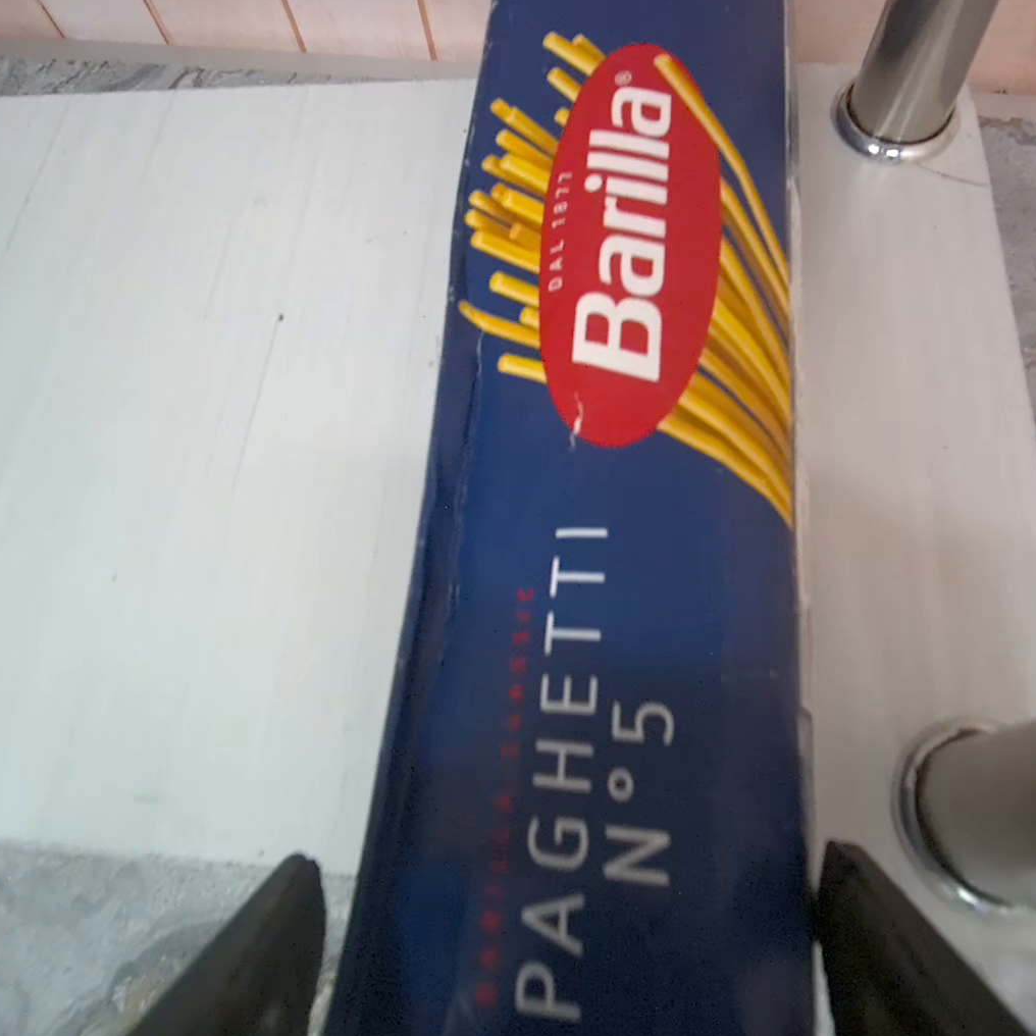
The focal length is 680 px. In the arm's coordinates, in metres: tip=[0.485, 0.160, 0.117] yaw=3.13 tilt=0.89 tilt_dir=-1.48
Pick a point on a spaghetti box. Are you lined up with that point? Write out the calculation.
Spaghetti box: pixel (576, 954)
Spot straight below the gripper: (551, 889)
Error right in the image ~ 0.003 m
Error up in the image ~ -0.007 m
Image right, in the arm's axes = (cos(yaw), sin(yaw)) = (cos(3.13), sin(3.13)) = (-1.000, 0.012)
Image up, in the arm's axes = (-sin(yaw), cos(yaw)) = (-0.012, -1.000)
Move = error right * image right + error up * image up = 0.003 * (-1.000, 0.012) + (-0.007) * (-0.012, -1.000) = (-0.003, 0.007) m
Goal = tip + move = (0.485, 0.160) + (-0.003, 0.007) = (0.482, 0.167) m
Distance to move = sqrt((-0.003)**2 + 0.007**2) = 0.008 m
Lined up (within 0.02 m)? 0.008 < 0.02, so yes
